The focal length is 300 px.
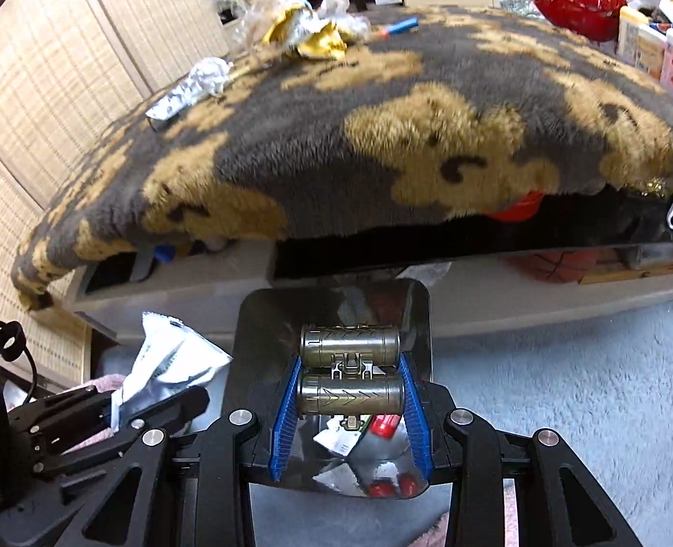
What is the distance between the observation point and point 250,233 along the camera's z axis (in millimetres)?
227

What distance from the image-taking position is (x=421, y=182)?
17.5 centimetres

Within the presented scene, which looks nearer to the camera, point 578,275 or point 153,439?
point 153,439

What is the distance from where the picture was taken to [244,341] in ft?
0.944

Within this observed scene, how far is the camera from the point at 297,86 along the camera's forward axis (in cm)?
20.7

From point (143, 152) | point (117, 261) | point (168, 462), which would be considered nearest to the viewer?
point (168, 462)

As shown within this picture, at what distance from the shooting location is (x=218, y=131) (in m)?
0.197

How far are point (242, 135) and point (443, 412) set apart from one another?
0.633 ft

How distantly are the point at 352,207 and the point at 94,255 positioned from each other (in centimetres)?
28.3

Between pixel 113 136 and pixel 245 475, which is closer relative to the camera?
pixel 245 475

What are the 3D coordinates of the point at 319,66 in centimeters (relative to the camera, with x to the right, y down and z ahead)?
(-1.8, -19.2, 22.8)

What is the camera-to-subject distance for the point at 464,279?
0.395 m

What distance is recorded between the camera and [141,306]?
0.432m

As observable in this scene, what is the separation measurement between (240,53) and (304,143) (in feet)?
1.583

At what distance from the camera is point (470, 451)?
0.187 feet

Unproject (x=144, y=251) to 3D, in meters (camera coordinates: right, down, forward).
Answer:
(-0.302, -0.037, 0.399)

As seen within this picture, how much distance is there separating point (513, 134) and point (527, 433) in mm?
423

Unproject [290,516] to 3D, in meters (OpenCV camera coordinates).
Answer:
(-0.079, 0.388, 0.360)

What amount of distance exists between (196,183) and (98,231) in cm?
13.9

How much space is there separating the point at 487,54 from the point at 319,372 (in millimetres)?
269

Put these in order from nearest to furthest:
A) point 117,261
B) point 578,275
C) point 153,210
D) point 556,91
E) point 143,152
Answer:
point 556,91, point 153,210, point 143,152, point 578,275, point 117,261

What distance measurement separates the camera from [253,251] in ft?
1.171
